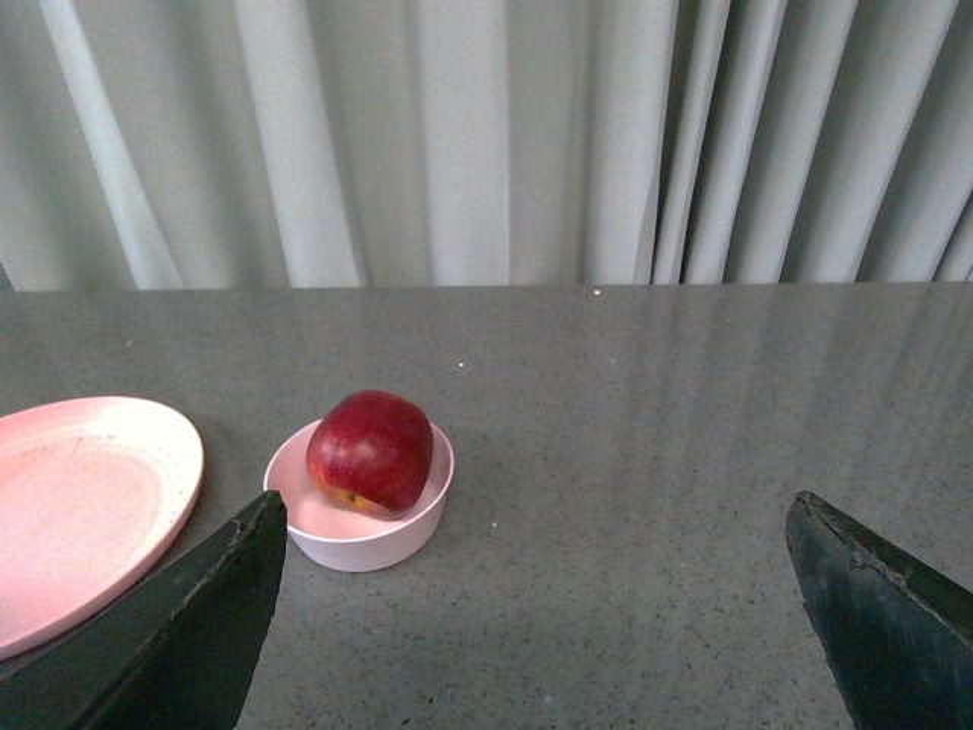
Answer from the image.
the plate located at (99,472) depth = 17.9 inches.
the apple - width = 3.0 inches.
